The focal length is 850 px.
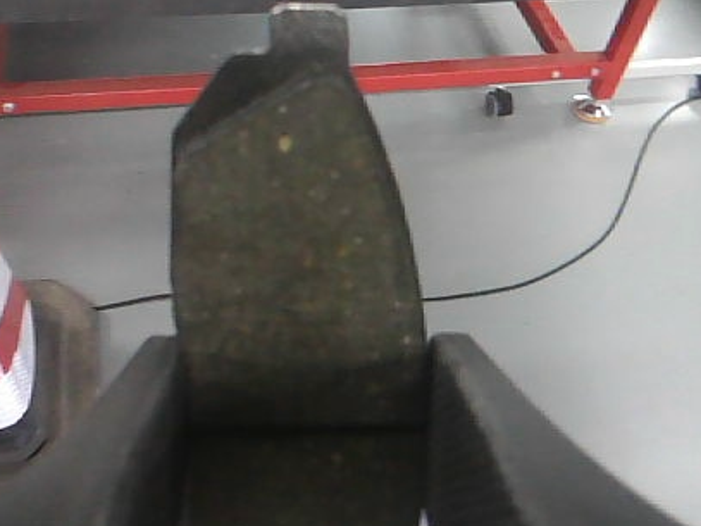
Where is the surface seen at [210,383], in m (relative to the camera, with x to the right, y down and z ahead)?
(-0.020, 0.017, 0.120)

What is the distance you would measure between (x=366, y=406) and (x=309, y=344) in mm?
12

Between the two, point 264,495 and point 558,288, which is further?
point 558,288

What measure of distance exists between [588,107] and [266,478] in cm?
181.6

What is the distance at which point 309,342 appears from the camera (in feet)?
0.391

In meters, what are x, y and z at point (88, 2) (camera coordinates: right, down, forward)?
(-0.214, -0.212, 0.671)

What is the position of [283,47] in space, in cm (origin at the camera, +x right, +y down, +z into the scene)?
(-1.0, -3.1, 12.2)

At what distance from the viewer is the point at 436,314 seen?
1519mm

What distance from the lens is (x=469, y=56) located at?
193.2cm

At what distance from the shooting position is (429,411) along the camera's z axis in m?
0.123

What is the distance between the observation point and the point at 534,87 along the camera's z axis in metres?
1.878

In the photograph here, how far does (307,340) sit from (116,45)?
187.5 cm

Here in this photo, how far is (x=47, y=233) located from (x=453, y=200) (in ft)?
2.536

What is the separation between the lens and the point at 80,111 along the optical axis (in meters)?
1.705

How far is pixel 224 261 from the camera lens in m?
0.117

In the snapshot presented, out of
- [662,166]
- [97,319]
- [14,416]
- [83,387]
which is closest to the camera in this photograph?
[14,416]

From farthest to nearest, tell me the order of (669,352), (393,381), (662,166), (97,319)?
(662,166), (669,352), (97,319), (393,381)

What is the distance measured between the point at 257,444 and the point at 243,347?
0.047 ft

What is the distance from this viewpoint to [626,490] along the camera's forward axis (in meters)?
0.087

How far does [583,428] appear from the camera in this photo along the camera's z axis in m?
1.407

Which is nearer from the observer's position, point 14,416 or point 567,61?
point 14,416

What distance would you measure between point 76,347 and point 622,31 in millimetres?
1175
